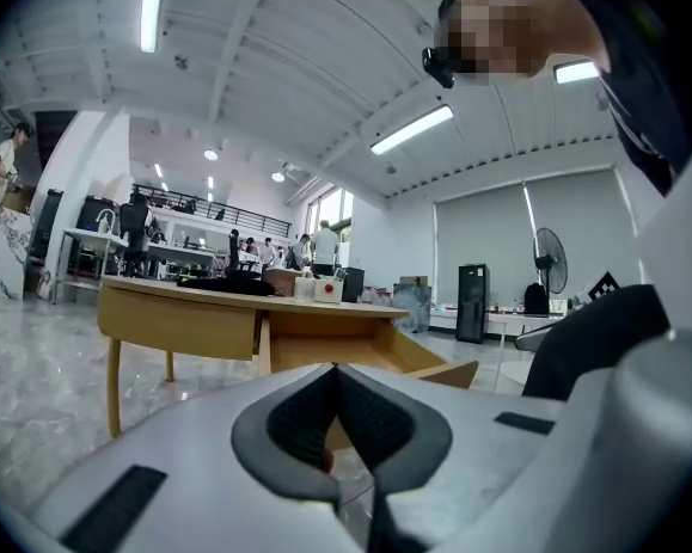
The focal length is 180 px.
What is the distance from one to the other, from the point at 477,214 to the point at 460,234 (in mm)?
507

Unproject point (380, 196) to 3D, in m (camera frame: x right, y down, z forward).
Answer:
(0.852, -1.940, 4.146)

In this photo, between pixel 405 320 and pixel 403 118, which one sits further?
pixel 405 320

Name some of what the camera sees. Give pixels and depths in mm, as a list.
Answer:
- drawer (426,356): 376 mm

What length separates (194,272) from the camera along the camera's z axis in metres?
3.813

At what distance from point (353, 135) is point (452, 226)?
248.9 cm

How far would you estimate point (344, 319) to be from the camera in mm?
529

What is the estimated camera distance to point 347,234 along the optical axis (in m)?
5.893

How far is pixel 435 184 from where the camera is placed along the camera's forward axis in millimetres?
3371

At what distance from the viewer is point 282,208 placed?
6454 millimetres

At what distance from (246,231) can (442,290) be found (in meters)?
6.304

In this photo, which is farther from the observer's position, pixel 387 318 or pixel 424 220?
pixel 424 220

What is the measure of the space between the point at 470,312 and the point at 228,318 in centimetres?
281.9

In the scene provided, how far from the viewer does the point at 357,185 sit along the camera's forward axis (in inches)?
143.23

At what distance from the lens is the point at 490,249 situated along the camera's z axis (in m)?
2.733

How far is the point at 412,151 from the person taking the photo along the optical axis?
264.2 cm

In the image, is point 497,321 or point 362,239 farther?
point 362,239

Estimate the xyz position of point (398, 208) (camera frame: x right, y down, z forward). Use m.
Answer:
(1.261, -1.620, 4.090)
